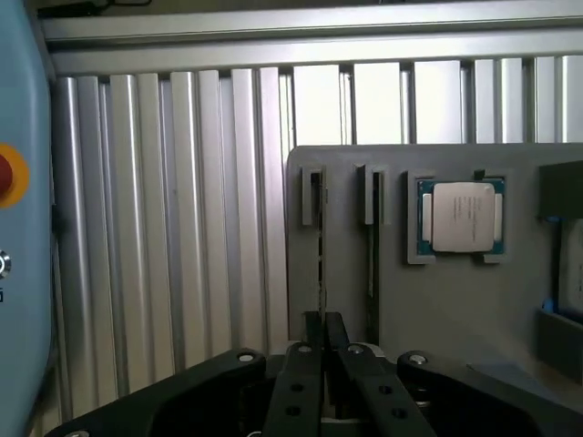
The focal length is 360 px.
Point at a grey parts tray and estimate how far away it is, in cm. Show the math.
Pixel: (465, 307)
Edge pixels: (289, 255), (550, 255)
Size in pixels = 550 − 289 = 261 px
True size ≈ 16.9 cm
Depth = focal length × true size / size in pixels = 360 × 16.9 / 261 = 23.3 cm
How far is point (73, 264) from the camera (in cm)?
24.1
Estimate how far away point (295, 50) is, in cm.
23.5
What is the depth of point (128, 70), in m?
0.237
